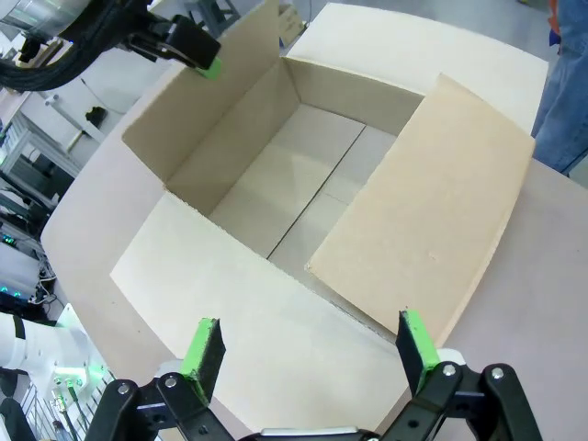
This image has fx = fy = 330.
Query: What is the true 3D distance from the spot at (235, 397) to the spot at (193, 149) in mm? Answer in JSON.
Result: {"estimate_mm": 291}
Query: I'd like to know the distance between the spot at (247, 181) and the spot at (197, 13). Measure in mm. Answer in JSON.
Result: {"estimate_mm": 2337}
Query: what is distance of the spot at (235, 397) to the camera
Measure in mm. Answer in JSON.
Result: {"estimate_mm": 268}
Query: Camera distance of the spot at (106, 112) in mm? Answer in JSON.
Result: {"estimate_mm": 2435}
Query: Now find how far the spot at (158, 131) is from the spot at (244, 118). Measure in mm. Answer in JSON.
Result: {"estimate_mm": 143}
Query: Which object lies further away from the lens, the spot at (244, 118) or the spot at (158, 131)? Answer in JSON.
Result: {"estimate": "spot at (244, 118)"}
